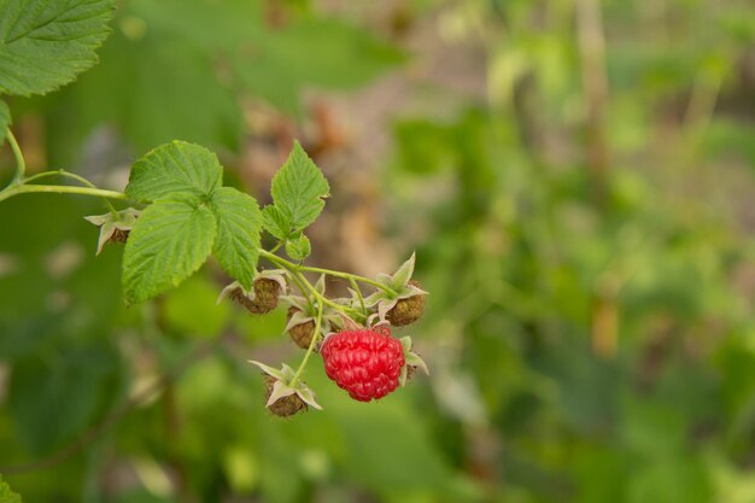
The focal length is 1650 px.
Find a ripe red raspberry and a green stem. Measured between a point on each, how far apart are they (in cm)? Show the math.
Ripe red raspberry: at (364, 362), depth ≈ 37.6 cm
Green stem: at (325, 272), depth ≈ 37.7 cm
Offset across the image ≈ 2.3 cm
Depth offset = 37.7 - 37.6 = 0.1 cm
Total distance = √(offset across the image² + depth offset²) = √(2.3² + 0.1²) = 2.3 cm
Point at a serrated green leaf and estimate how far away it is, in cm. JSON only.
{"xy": [167, 246], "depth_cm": 36.4}
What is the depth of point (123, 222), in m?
0.380
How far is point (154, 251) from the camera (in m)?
0.364
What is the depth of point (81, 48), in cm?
38.4
